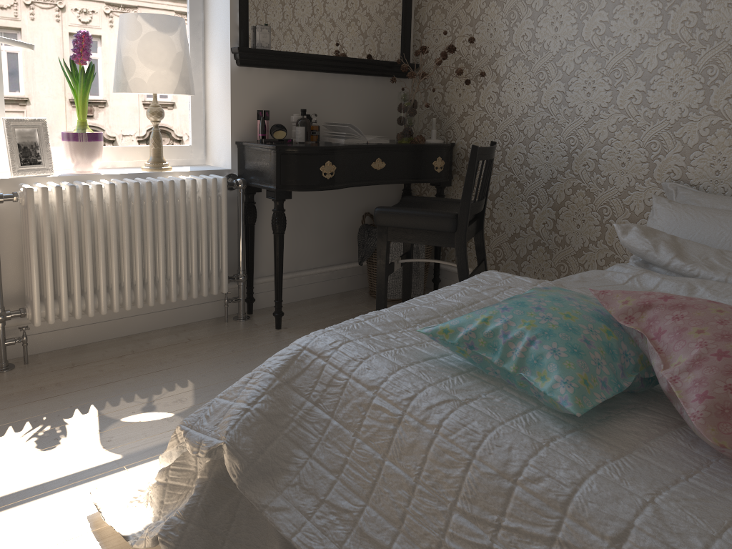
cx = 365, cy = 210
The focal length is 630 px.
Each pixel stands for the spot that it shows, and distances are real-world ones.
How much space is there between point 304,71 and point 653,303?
2.33m

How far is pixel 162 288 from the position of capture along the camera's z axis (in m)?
2.61

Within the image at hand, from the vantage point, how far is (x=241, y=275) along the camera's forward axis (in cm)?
290

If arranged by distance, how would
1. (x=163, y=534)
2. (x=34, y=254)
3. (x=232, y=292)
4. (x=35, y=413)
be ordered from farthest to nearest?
(x=232, y=292)
(x=34, y=254)
(x=35, y=413)
(x=163, y=534)

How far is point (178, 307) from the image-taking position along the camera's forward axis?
2836 mm

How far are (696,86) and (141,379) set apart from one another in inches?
91.4

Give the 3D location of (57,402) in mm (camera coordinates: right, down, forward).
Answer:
(-1019, 631, 2084)

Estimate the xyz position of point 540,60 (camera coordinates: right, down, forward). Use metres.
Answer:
(0.80, -0.69, 2.90)

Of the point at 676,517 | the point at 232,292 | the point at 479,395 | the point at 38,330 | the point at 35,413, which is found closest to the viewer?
the point at 676,517

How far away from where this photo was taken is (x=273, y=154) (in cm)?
268

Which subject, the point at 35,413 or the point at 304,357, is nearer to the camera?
the point at 304,357

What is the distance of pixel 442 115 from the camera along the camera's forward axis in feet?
11.1

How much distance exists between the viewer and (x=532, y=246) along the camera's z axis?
119 inches

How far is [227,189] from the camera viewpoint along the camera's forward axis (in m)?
2.91

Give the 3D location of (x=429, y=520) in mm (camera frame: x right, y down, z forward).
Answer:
(99, 476, 972)

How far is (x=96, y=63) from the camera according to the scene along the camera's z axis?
2721 mm

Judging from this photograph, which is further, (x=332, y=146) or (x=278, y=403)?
(x=332, y=146)

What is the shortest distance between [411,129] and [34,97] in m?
1.72

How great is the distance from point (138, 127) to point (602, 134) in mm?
2056

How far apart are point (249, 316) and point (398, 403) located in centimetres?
198

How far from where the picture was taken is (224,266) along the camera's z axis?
2783mm

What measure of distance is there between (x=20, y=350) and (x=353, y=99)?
75.2 inches
